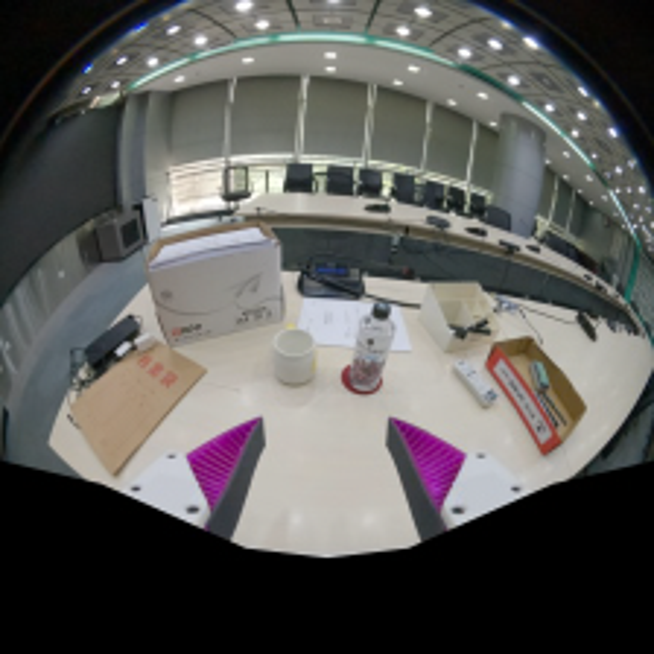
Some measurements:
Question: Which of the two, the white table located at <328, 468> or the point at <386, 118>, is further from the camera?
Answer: The point at <386, 118>.

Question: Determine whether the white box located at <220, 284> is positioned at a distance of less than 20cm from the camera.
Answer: No.

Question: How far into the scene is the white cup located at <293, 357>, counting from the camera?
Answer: 46.7cm.

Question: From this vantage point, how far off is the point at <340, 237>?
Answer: 200.9cm.

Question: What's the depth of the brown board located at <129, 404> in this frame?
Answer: 40.1cm.

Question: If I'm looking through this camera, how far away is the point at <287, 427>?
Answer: 43.3cm.

